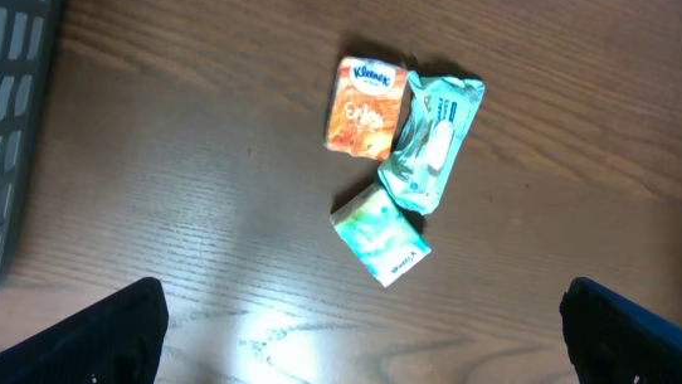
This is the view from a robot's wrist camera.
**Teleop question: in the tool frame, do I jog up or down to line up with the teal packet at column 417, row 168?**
down

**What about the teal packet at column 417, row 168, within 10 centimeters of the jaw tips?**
nope

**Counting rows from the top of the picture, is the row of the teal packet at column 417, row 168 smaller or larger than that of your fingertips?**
smaller

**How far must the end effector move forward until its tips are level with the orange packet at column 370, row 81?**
23.4 centimeters

